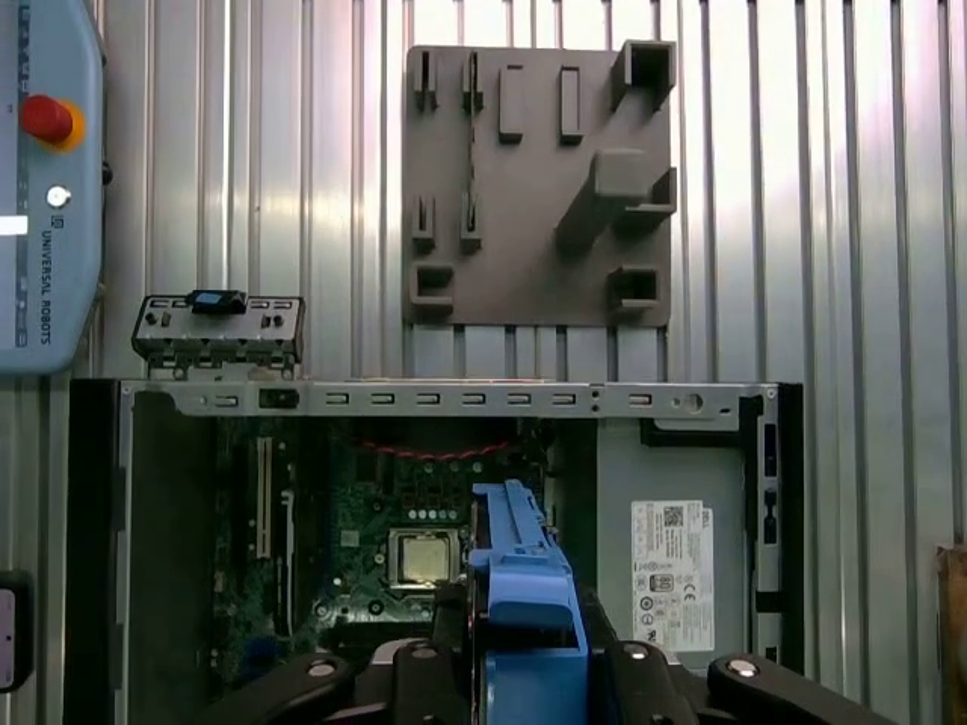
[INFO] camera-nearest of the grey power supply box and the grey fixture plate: the grey power supply box
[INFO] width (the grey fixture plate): 8.0 inches
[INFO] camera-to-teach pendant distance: 16.3 inches
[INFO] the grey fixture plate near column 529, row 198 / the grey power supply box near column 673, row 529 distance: 10.6 inches
